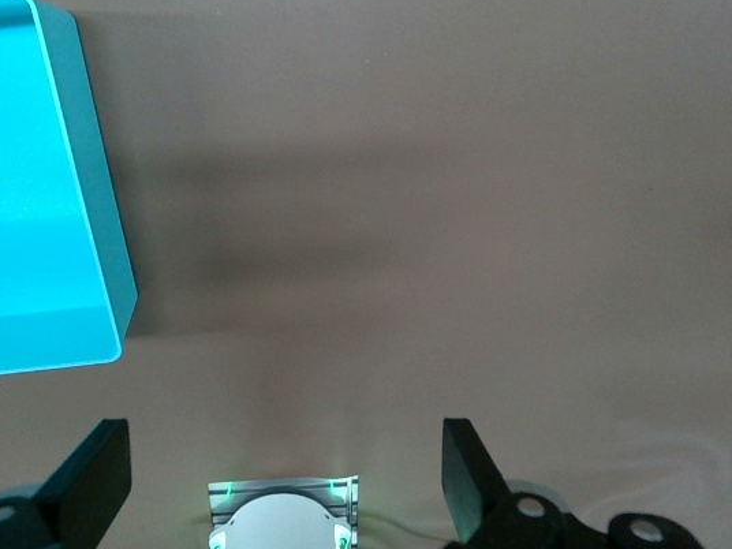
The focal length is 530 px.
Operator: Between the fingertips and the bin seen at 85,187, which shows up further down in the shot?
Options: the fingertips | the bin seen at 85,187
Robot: the fingertips
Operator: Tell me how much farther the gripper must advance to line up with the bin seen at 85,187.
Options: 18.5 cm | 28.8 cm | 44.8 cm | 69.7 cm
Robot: 28.8 cm
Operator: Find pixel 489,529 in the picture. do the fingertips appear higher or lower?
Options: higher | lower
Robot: higher
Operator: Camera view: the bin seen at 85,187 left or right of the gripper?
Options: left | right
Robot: left
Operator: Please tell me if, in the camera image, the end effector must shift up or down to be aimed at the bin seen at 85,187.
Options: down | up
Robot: up
